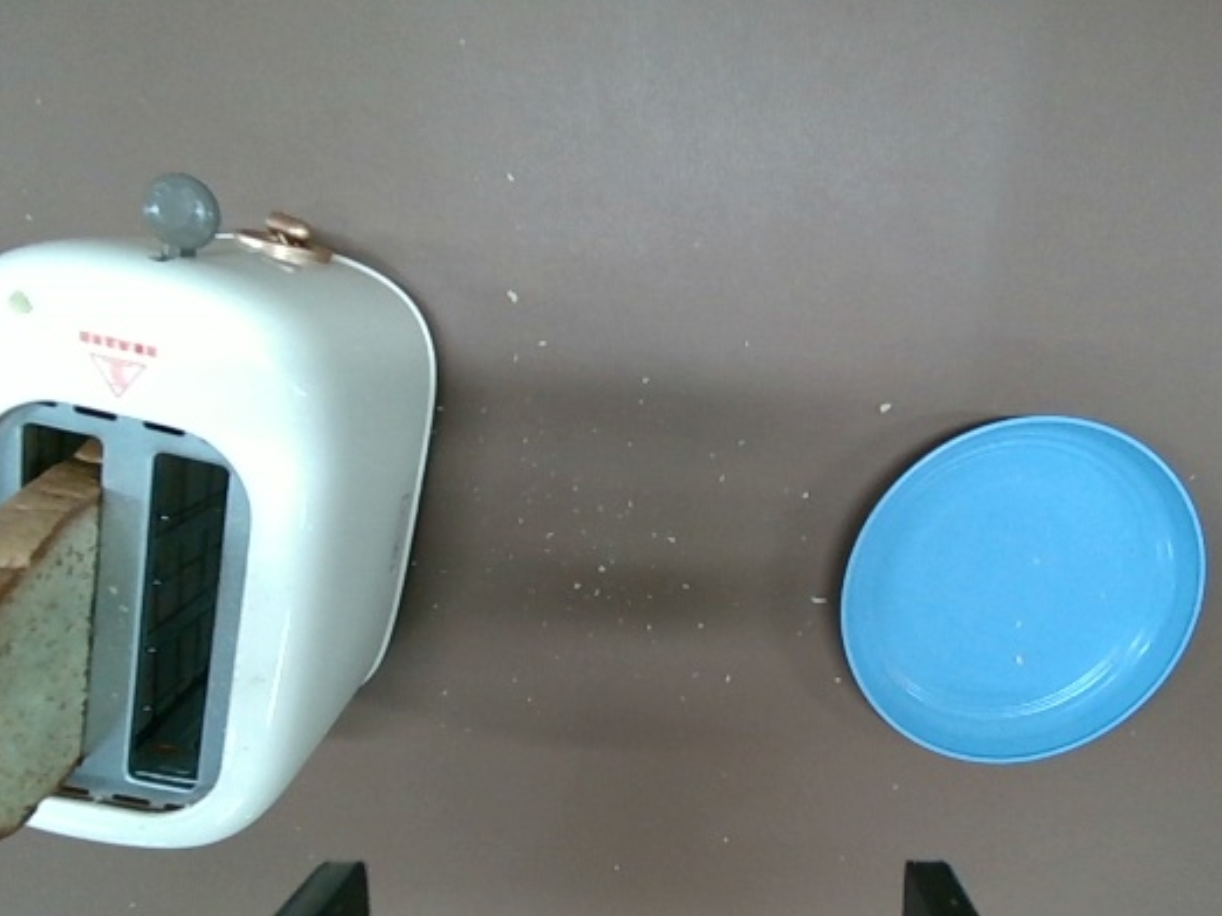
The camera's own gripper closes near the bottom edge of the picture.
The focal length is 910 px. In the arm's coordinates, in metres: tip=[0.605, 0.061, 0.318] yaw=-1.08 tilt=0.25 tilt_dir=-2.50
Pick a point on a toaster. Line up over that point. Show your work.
Toaster: at (246, 370)
Going straight down, the gripper lands at: (652, 454)
Error right in the picture ≈ -0.129 m
Error up in the picture ≈ 0.071 m
Picture right, in the arm's axes = (cos(yaw), sin(yaw)) = (cos(-1.08), sin(-1.08)) = (0.471, -0.882)
Picture up, in the arm's axes = (-sin(yaw), cos(yaw)) = (0.882, 0.471)
Move = error right × picture right + error up × picture up = -0.129 × (0.471, -0.882) + 0.071 × (0.882, 0.471) = (0.002, 0.147) m
New position = tip + move = (0.605, 0.061) + (0.002, 0.147) = (0.607, 0.208) m
Length of the move = √(0.002² + 0.147²) = 0.147 m
Lined up to begin with (within 0.02 m)? 0.147 ≥ 0.02, so no
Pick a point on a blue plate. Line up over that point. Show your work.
Blue plate: at (1024, 599)
Going straight down, the gripper lands at: (652, 454)
Error right in the picture ≈ 0.204 m
Error up in the picture ≈ -0.087 m
Picture right, in the arm's axes = (cos(yaw), sin(yaw)) = (cos(-1.08), sin(-1.08)) = (0.471, -0.882)
Picture up, in the arm's axes = (-sin(yaw), cos(yaw)) = (0.882, 0.471)
Move = error right × picture right + error up × picture up = 0.204 × (0.471, -0.882) + (-0.087) × (0.882, 0.471) = (0.019, -0.221) m
New position = tip + move = (0.605, 0.061) + (0.019, -0.221) = (0.624, -0.160) m
Length of the move = √(0.019² + (-0.221)²) = 0.222 m
Lined up to begin with (within 0.02 m)? 0.222 ≥ 0.02, so no
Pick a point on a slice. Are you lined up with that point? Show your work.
Slice: at (22, 576)
Going straight down, the gripper lands at: (652, 454)
Error right in the picture ≈ -0.185 m
Error up in the picture ≈ 0.018 m (measured in the arm's xy plane; from this camera angle, the point appears below the landing spot)
Picture right, in the arm's axes = (cos(yaw), sin(yaw)) = (cos(-1.08), sin(-1.08)) = (0.471, -0.882)
Picture up, in the arm's axes = (-sin(yaw), cos(yaw)) = (0.882, 0.471)
Move = error right × picture right + error up × picture up = -0.185 × (0.471, -0.882) + 0.018 × (0.882, 0.471) = (-0.071, 0.172) m
New position = tip + move = (0.605, 0.061) + (-0.071, 0.172) = (0.534, 0.233) m
Length of the move = √((-0.071)² + 0.172²) = 0.186 m
Lined up (within 0.02 m)? 0.186 ≥ 0.02, so no
